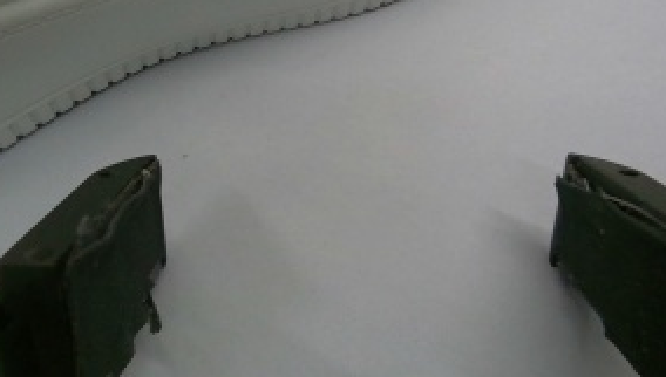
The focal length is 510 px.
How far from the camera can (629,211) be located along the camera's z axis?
0.241 feet

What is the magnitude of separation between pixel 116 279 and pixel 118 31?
7.2cm

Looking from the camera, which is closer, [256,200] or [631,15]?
[256,200]

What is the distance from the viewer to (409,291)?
102 mm

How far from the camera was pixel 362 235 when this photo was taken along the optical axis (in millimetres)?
108

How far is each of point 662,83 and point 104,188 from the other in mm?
138

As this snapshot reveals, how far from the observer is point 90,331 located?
63 millimetres

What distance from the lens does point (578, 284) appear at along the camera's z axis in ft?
0.28

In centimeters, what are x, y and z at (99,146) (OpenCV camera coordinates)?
(-5.4, -1.0, 11.6)

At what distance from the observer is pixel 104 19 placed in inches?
4.42

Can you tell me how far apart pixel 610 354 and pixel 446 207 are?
0.04 m

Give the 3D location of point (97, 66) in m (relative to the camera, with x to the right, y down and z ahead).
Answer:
(-0.057, -0.030, 0.120)

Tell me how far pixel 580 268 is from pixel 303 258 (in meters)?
0.05

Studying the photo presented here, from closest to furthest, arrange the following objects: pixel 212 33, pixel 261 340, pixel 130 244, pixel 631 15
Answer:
pixel 130 244 < pixel 261 340 < pixel 212 33 < pixel 631 15

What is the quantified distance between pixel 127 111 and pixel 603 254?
0.354ft

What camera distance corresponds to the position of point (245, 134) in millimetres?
123

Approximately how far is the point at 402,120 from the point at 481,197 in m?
0.03

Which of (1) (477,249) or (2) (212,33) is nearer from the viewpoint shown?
(1) (477,249)

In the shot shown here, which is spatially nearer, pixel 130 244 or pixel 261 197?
pixel 130 244

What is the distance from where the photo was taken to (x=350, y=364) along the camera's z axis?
3.69 inches

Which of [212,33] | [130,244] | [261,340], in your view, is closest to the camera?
[130,244]

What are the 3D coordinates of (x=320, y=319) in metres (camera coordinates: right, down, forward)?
(-0.003, 0.025, 0.098)

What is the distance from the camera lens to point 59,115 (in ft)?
0.41
